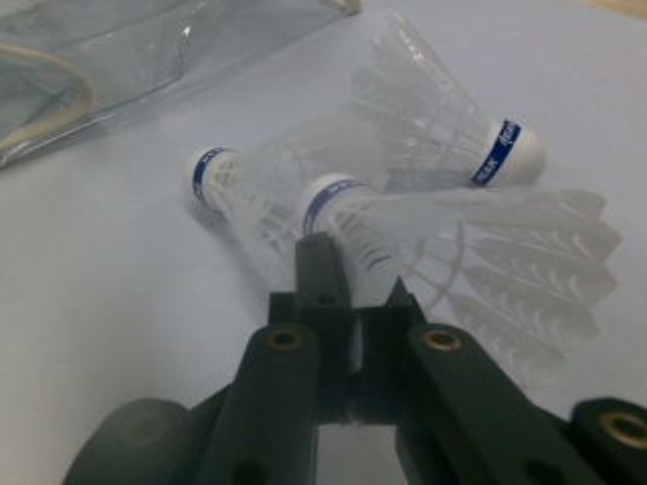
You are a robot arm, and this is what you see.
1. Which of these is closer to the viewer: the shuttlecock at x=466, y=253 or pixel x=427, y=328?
Pixel x=427, y=328
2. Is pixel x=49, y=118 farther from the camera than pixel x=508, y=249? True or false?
True
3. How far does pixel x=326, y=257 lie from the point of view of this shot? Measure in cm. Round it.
About 9 centimetres
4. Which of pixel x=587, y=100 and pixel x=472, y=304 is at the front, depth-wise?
Pixel x=472, y=304
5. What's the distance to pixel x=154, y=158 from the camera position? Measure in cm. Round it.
About 21 centimetres
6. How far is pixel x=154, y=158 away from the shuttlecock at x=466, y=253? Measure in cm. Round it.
About 16 centimetres
